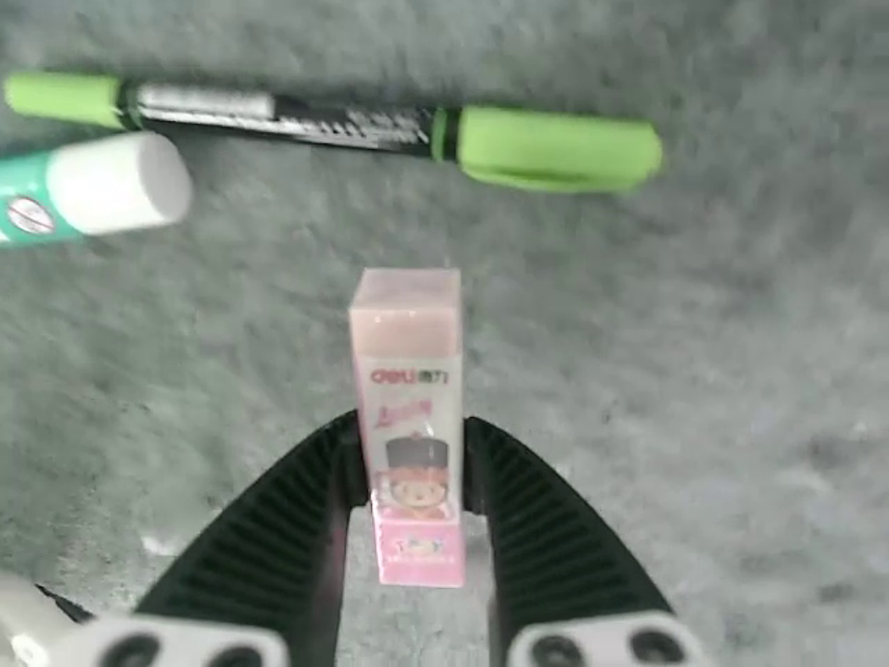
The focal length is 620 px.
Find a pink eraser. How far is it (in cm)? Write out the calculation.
Position in the image: (406, 349)
Endpoints: (360, 429), (461, 426)
Span in pixels = √((461 - 360)² + (429 - 426)²) = 101 px
Actual span ≈ 1.9 cm
Distance from the camera = focal length · actual span / span in pixels = 620 · 1.9 / 101 = 11.7 cm
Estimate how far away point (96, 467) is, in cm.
20.1
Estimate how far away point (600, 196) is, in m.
0.144
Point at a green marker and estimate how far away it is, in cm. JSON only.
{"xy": [377, 132], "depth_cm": 13.1}
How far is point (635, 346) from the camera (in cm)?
16.2
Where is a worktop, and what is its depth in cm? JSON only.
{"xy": [750, 349], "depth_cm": 15.9}
